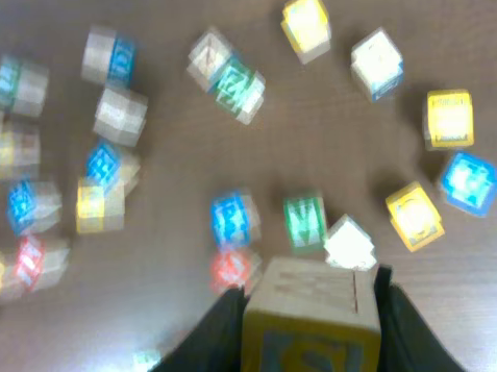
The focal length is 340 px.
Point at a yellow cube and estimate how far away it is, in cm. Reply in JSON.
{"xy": [416, 217], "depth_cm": 26.2}
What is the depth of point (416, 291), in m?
0.290
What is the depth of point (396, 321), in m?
0.068
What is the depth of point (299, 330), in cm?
6.7
